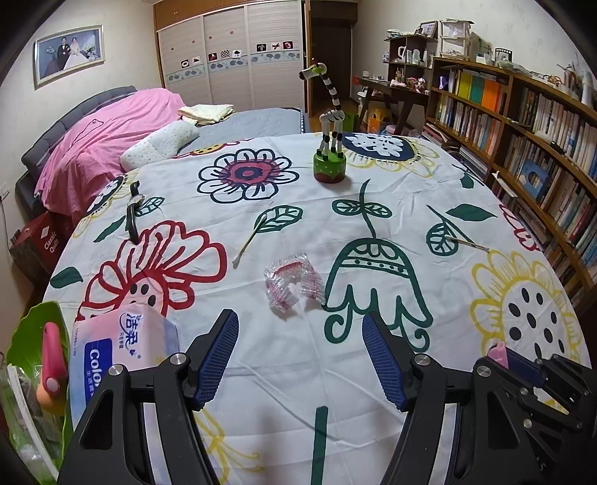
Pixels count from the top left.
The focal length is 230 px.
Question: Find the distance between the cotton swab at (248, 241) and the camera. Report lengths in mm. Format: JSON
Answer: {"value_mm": 227}

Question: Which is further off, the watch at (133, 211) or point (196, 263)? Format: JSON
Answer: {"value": "watch at (133, 211)"}

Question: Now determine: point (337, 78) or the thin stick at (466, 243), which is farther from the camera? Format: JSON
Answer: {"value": "point (337, 78)"}

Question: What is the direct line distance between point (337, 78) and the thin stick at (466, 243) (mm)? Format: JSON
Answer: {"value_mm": 5206}

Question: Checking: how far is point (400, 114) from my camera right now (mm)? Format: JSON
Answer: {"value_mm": 1407}

